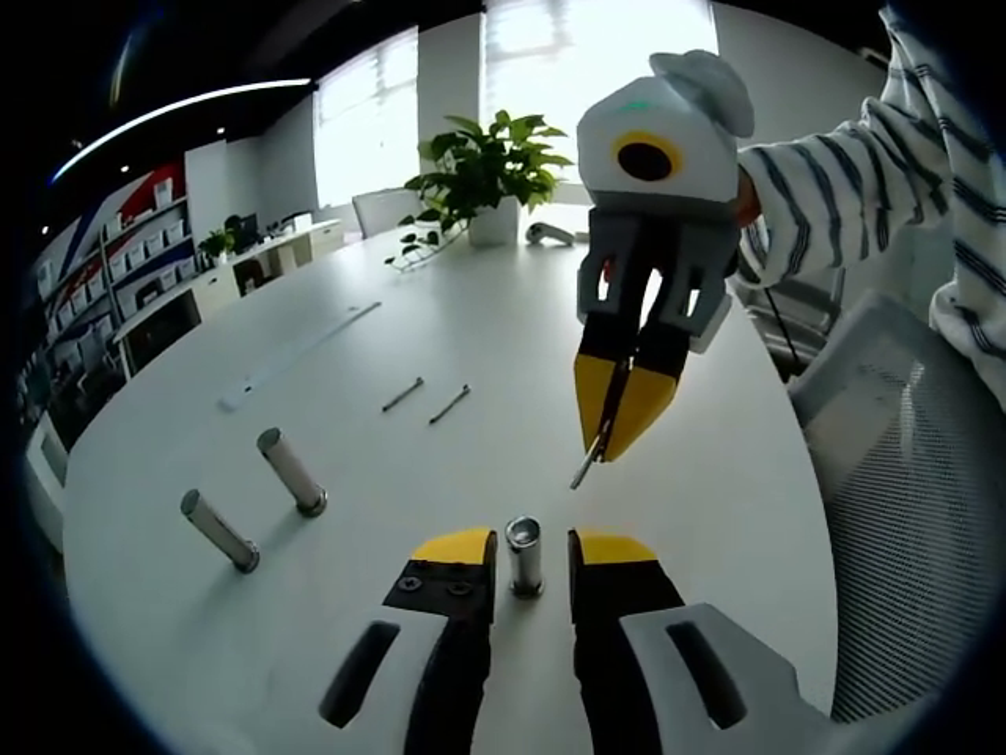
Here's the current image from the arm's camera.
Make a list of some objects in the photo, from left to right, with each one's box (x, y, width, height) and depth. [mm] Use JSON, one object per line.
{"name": "white ruler", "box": [218, 302, 164, 109], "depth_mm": 379}
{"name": "metal cylinder", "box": [256, 428, 71, 89], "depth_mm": 178}
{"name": "gray mesh chair", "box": [352, 189, 72, 49], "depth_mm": 1360}
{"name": "green potted plant", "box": [399, 110, 173, 145], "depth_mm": 641}
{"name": "metal cylinder", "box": [505, 516, 39, 82], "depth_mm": 114}

